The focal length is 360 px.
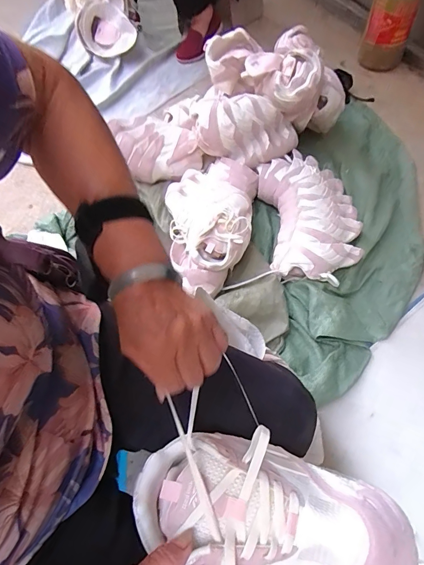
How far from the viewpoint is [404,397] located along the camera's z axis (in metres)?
0.751

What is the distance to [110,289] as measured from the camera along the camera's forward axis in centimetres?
31.2

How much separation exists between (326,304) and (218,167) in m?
0.471

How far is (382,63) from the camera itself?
1380 millimetres

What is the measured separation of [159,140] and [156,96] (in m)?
0.509

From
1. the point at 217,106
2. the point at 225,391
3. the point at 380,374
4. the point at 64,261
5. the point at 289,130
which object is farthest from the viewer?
the point at 289,130

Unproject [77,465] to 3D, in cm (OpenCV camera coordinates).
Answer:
(-12.5, 17.2, 32.2)

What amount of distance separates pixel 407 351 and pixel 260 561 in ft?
2.250

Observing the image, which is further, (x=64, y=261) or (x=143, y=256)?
(x=64, y=261)

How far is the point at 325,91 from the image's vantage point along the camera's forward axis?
1.026 m

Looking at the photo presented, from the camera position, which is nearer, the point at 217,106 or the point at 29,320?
the point at 29,320

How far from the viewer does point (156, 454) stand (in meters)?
0.323

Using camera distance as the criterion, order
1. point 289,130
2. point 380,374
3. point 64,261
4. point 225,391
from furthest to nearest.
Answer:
1. point 289,130
2. point 380,374
3. point 64,261
4. point 225,391

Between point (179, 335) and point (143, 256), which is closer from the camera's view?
point (179, 335)

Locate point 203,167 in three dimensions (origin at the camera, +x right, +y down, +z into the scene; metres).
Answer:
(-0.023, -0.316, 1.048)

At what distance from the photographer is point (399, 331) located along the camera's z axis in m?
0.824

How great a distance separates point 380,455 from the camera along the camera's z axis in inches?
26.86

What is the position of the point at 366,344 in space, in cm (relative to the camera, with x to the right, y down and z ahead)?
(35.1, 14.4, 79.1)

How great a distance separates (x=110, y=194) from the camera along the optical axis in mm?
325

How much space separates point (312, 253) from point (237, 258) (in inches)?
7.07

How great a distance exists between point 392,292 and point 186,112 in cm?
75.2

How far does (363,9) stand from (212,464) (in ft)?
6.347

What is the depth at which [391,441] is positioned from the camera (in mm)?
696
